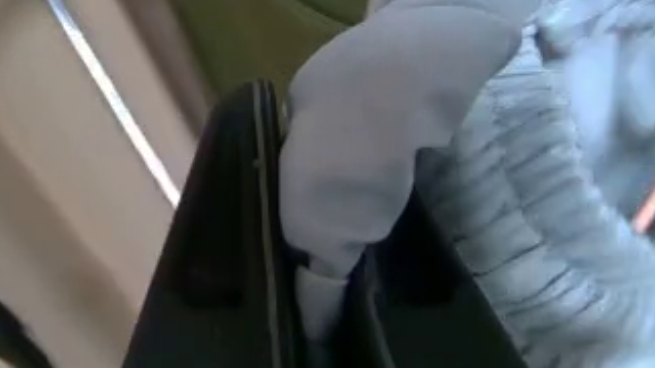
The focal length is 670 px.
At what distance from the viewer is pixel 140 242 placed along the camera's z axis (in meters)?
0.704

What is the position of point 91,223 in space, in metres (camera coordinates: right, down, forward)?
(-0.241, 0.041, 0.659)

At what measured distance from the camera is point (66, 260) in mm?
688

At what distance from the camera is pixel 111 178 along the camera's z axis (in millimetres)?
630

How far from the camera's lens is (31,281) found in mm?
697

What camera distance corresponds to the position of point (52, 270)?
0.694 metres

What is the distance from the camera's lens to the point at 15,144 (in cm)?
57.5

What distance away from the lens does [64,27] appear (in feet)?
1.736

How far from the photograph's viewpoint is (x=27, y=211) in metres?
0.631

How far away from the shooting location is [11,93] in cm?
54.0
